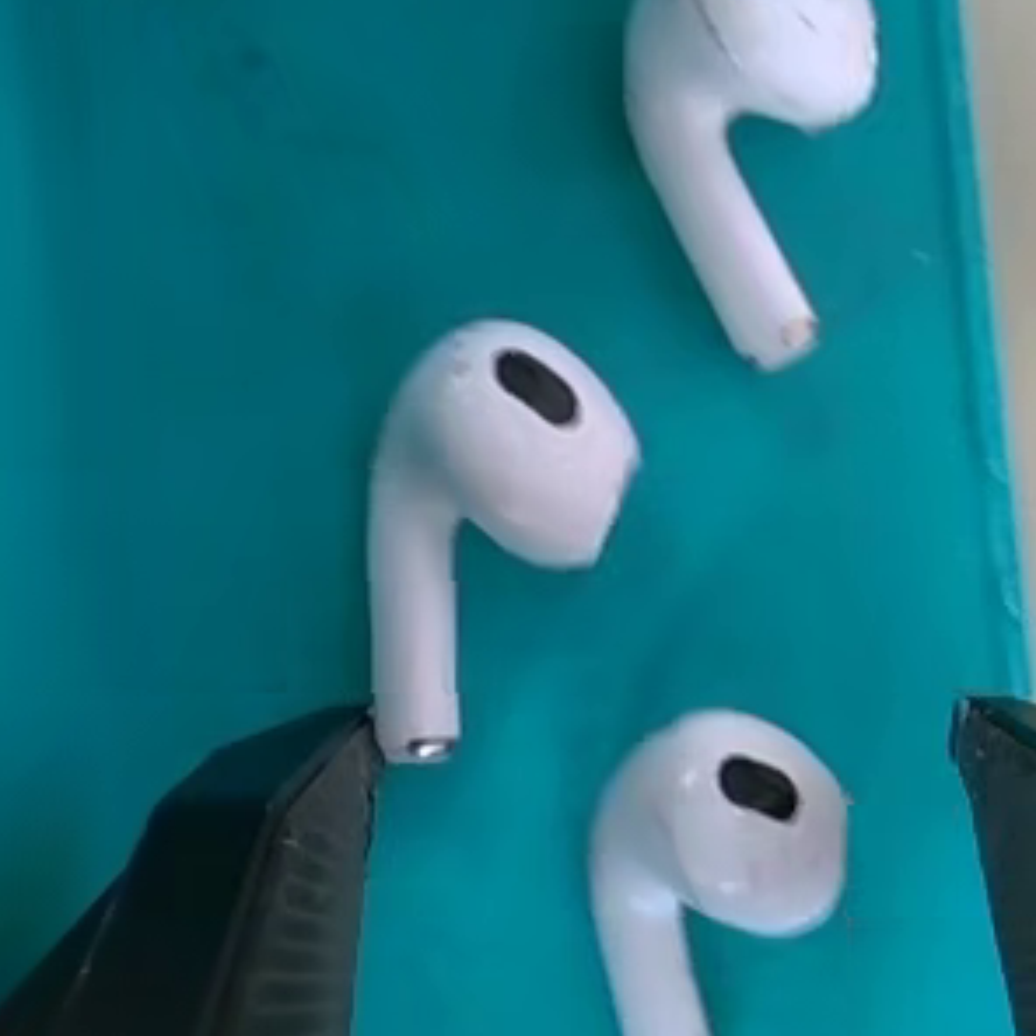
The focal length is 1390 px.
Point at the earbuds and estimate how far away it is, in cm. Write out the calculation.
Pixel: (694, 866)
Opposite edges: (619, 1031), (783, 733)
Span in pixels = √((783 - 619)² + (1031 - 733)²) = 340 px
Physical span ≈ 2.7 cm
Distance from the camera = focal length × physical span / span in pixels = 1390 × 2.7 / 340 = 11.0 cm
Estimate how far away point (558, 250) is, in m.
0.113
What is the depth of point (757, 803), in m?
0.104
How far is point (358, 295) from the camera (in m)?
0.113
